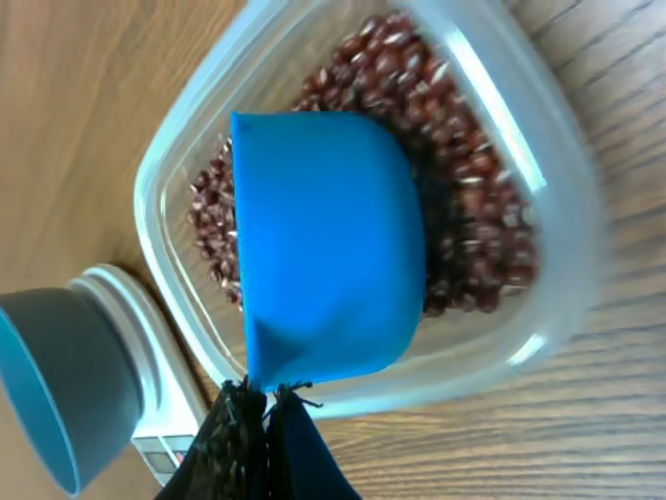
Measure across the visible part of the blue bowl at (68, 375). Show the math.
True size ≈ 14.0 cm
Opposite edges: (28, 290), (108, 464)
Apparent size = √((108 - 28)² + (464 - 290)²) = 192 px
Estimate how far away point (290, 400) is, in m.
0.083
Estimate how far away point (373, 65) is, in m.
0.134
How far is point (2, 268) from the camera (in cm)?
71.8
